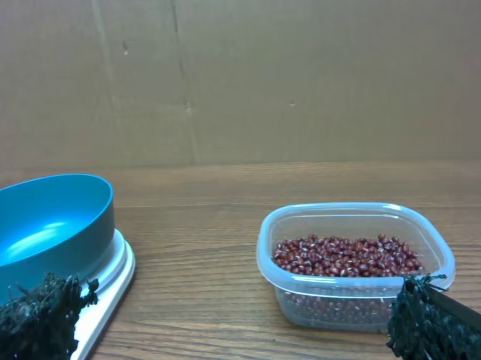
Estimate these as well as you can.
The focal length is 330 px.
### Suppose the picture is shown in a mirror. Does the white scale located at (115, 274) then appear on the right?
yes

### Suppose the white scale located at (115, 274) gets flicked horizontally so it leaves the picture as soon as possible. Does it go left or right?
left

